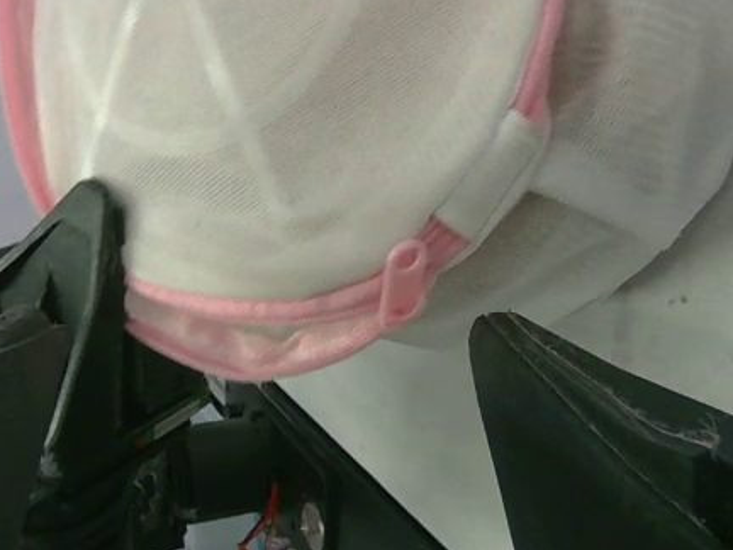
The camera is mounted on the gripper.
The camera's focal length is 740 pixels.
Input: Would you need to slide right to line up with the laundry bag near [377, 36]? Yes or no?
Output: Yes
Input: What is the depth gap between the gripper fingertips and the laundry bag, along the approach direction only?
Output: 0.040 m
